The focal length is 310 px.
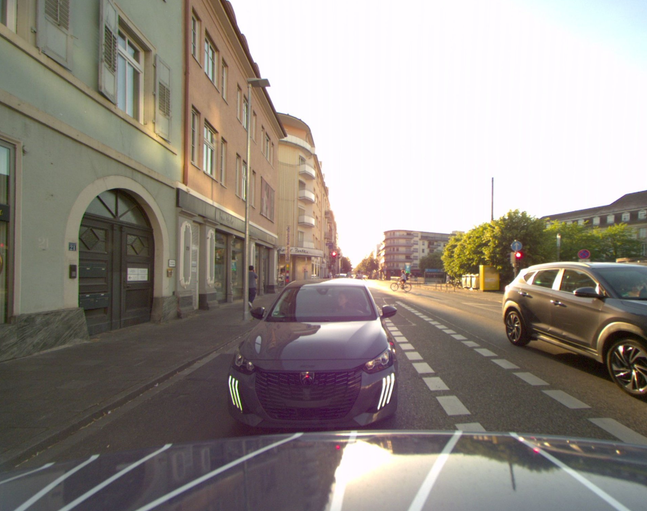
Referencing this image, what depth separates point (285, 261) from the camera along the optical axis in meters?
39.3

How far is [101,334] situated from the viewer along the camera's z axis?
7166mm

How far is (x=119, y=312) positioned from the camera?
25.5 feet

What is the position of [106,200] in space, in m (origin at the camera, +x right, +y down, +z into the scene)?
(-4.71, -1.18, 7.49)

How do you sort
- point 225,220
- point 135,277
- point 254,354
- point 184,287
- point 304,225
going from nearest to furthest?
point 254,354, point 135,277, point 184,287, point 225,220, point 304,225

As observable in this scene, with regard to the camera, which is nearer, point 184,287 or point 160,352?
point 160,352

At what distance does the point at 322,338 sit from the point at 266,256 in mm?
18238

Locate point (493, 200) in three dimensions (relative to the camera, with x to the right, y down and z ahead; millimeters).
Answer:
(16335, -5267, 28367)

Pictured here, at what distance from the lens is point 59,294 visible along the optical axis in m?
6.01

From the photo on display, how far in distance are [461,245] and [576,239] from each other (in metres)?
48.8

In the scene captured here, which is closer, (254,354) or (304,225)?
(254,354)

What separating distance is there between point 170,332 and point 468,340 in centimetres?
748

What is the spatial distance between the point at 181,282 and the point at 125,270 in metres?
1.77

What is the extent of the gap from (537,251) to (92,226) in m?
27.9

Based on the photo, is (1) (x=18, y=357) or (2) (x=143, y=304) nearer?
(1) (x=18, y=357)

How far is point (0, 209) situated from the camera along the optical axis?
17.3 feet

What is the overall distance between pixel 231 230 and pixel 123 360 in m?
8.57

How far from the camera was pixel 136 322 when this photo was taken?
8.27m

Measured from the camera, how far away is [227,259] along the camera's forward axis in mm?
14037

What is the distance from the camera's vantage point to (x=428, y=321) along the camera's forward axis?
9895 mm

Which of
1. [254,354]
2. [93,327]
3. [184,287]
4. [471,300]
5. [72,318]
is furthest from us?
[471,300]

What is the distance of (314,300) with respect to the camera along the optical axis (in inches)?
167

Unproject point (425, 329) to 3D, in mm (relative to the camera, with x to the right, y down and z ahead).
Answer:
(2945, 2111, 8424)
